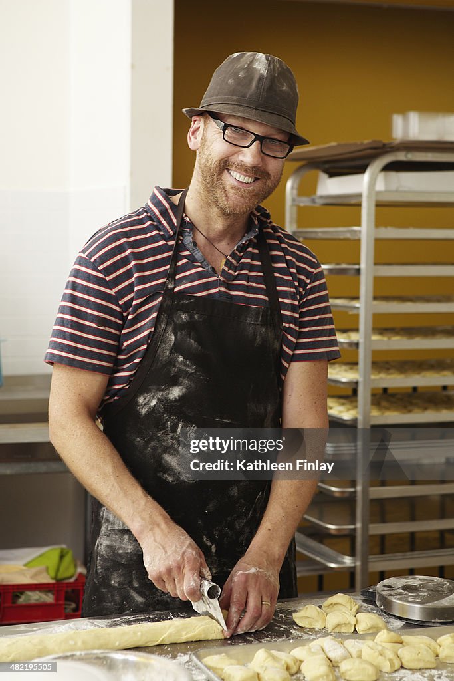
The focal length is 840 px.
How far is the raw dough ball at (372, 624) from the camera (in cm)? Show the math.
Edge pixels: (355, 626), (386, 626)
True span ≈ 5.8 cm
Span in pixels = 386 - 355 = 31 px
Depth = focal length · true span / span in pixels = 840 · 5.8 / 31 = 157.2 cm
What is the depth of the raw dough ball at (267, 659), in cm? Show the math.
Edge pixels: (249, 666), (285, 663)
True span ≈ 5.9 cm
Span in pixels = √((285 - 249)² + (666 - 663)²) = 36 px
Depth = focal length · true span / span in pixels = 840 · 5.9 / 36 = 137.7 cm
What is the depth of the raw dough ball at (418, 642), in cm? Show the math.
Edge pixels: (403, 636), (438, 649)
True span ≈ 6.6 cm
Span in pixels = √((438 - 403)² + (649 - 636)²) = 37 px
Depth = focal length · true span / span in pixels = 840 · 6.6 / 37 = 149.8 cm
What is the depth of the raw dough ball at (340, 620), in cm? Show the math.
Edge pixels: (325, 621), (356, 621)
True span ≈ 5.7 cm
Span in pixels = 356 - 325 = 31 px
Depth = focal length · true span / span in pixels = 840 · 5.7 / 31 = 154.5 cm
